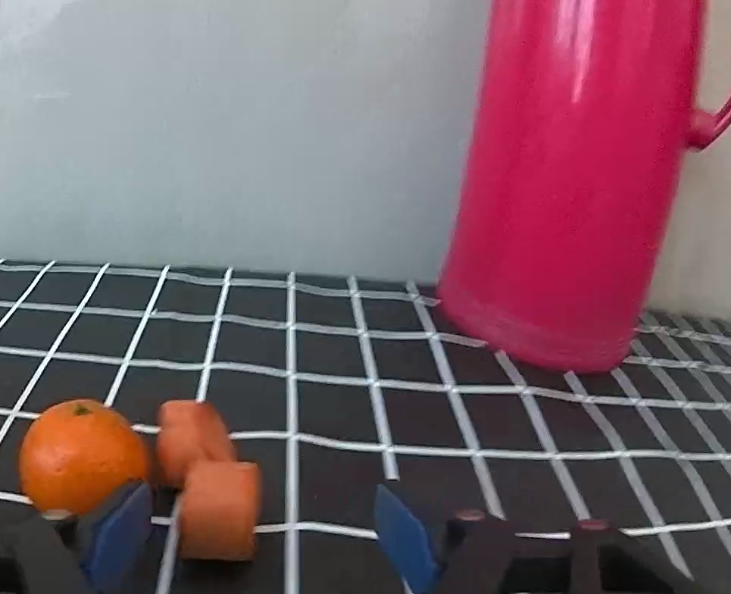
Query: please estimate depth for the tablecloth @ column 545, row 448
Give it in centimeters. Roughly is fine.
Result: 24 centimeters
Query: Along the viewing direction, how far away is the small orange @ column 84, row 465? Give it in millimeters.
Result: 144 millimeters
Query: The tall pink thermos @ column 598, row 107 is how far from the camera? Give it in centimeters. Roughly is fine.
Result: 26 centimeters
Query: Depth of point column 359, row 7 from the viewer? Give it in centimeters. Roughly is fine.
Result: 33 centimeters
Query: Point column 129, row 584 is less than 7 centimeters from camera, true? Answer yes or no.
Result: no
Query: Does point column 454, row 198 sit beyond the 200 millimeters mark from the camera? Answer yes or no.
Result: yes
